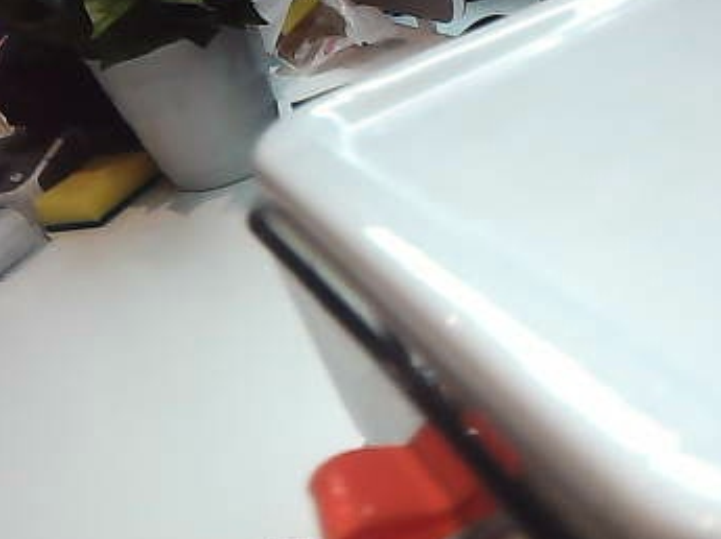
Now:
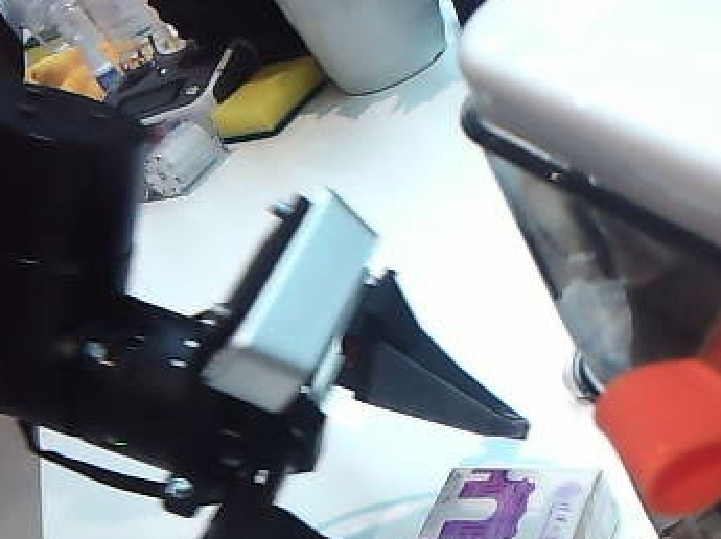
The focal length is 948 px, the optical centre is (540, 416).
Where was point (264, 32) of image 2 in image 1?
[98, 124]
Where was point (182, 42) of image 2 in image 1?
[11, 129]
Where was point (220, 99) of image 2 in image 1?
[45, 187]
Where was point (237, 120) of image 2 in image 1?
[61, 209]
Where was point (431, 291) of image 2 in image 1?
[246, 390]
